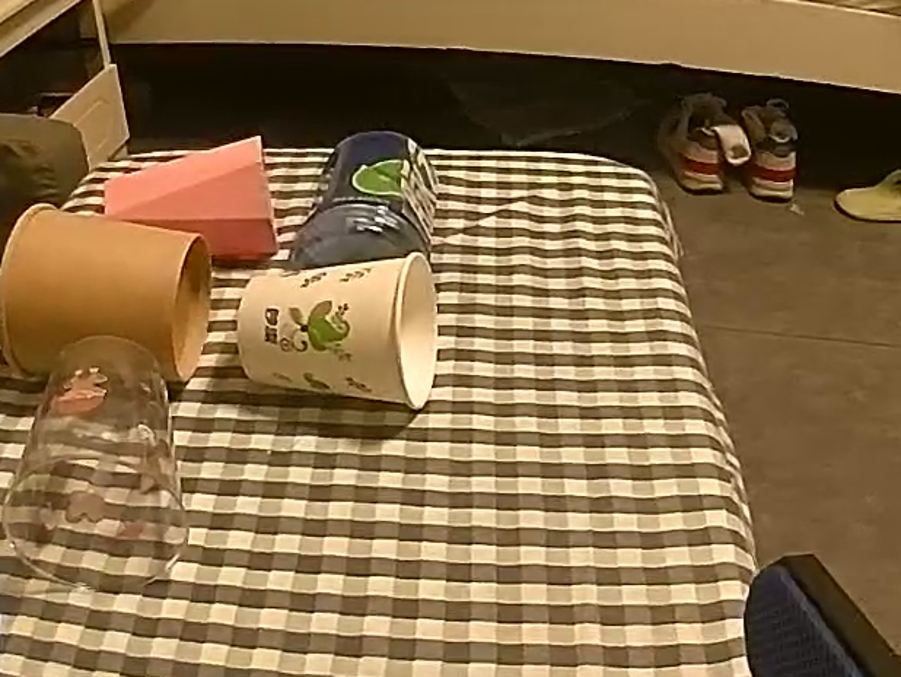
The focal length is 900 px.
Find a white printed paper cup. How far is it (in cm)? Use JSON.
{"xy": [356, 331], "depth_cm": 38.7}
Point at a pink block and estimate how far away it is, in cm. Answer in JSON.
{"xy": [217, 193], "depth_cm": 49.4}
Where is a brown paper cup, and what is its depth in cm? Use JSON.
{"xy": [72, 279], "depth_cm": 39.5}
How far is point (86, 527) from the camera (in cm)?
36.7
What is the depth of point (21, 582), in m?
0.343
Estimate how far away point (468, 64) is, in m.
1.847
